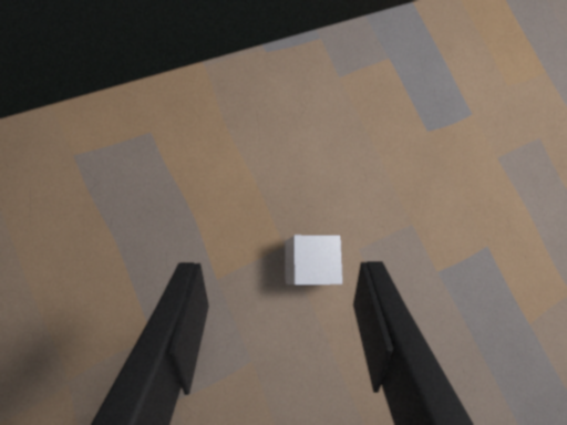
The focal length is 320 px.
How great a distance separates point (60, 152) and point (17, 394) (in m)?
0.141

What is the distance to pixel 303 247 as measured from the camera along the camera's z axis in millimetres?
195

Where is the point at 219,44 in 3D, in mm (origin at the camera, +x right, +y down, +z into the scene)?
(-83, -219, 425)

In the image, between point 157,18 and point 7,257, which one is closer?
point 7,257

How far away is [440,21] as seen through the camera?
289 mm

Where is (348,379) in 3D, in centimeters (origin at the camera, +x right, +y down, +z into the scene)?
(4.2, 10.9, 21.3)

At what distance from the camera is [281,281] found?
8.56 inches

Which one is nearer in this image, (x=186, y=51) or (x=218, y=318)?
(x=218, y=318)

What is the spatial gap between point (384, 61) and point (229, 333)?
0.242m

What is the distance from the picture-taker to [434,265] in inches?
9.50

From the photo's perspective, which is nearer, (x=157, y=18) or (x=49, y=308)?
(x=49, y=308)

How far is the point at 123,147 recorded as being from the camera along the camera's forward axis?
215 mm

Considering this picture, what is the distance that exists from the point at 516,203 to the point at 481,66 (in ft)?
0.408

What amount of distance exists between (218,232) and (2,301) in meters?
0.126

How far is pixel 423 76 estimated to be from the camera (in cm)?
27.4

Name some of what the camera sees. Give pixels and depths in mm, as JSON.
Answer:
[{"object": "block", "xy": [313, 260], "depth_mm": 195}]

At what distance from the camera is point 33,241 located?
0.194 m

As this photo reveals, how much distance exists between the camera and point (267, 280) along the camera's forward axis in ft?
0.708
